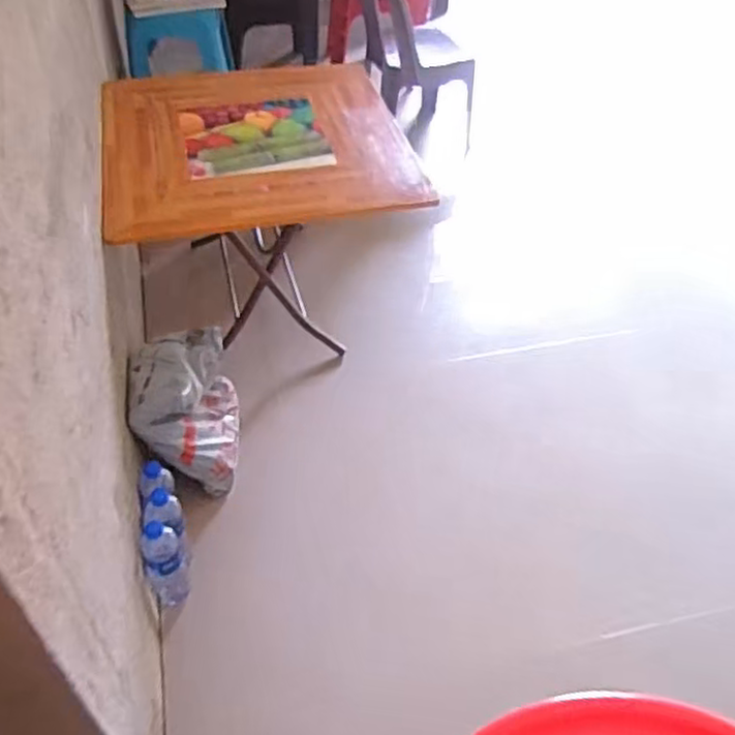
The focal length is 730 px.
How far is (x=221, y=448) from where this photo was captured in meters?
1.560

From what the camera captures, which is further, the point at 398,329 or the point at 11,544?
the point at 398,329

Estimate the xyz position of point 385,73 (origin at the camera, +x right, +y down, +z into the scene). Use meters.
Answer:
(0.053, -0.948, 2.351)

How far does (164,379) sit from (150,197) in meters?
0.384

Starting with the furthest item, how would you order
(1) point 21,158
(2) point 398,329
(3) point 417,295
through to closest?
(3) point 417,295
(2) point 398,329
(1) point 21,158

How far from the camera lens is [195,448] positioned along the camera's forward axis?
1490mm

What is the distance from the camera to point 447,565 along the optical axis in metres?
1.664

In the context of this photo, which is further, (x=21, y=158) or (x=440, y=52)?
(x=440, y=52)

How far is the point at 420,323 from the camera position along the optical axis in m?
2.023

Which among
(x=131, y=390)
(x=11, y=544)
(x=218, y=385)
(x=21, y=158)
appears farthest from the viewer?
(x=218, y=385)

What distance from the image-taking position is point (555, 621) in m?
1.639

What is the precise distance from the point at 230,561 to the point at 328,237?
3.665ft

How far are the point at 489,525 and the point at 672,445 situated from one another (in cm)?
47.3

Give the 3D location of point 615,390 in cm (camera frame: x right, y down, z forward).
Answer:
(60.7, 5.3, 183.4)

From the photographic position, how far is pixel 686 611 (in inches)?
63.37

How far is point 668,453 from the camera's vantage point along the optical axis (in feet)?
5.729

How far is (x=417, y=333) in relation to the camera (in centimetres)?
197.5

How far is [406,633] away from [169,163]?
3.795ft

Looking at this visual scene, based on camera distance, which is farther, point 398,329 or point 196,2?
point 196,2

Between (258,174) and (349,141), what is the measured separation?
0.234m

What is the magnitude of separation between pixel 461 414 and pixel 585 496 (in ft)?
1.124

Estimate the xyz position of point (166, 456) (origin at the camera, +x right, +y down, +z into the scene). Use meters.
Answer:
(-0.400, 0.175, 1.444)

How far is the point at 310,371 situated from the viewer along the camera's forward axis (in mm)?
1836
